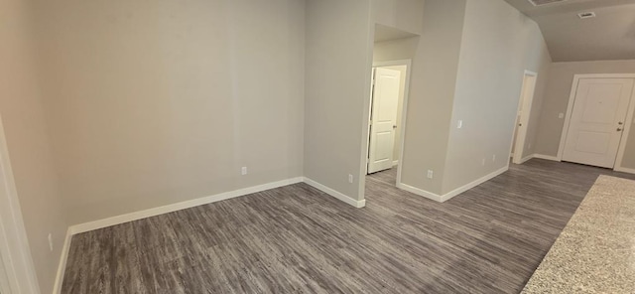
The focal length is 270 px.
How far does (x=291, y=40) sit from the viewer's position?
404 cm

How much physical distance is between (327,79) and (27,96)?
9.97 feet

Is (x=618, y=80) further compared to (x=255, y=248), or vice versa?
(x=618, y=80)

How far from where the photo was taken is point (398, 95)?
5.35 metres

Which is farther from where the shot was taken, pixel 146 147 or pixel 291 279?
pixel 146 147

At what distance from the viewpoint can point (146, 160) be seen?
3.15 meters

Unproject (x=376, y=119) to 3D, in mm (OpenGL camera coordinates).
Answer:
(1104, 510, -5004)

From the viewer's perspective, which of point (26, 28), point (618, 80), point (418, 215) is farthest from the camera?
point (618, 80)

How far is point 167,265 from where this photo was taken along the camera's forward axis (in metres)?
2.38

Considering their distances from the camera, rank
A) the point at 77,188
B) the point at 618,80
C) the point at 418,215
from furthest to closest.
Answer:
the point at 618,80
the point at 418,215
the point at 77,188

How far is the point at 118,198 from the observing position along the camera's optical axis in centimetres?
305

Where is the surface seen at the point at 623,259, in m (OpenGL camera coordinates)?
(1.17, -0.43, -1.03)

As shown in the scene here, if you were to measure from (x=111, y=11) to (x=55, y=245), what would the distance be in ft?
7.39

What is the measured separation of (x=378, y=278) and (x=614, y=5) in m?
5.65

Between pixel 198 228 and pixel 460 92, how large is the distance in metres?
3.80

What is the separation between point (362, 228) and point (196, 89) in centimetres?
263

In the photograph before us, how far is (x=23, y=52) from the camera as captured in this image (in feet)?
6.71

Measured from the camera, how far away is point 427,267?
2412 mm

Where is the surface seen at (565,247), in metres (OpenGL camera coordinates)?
(1.01, -0.41, -1.09)

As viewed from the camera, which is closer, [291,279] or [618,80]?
[291,279]

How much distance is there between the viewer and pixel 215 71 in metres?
3.44

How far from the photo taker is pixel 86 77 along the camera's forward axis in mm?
2697

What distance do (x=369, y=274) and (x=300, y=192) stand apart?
6.66 ft
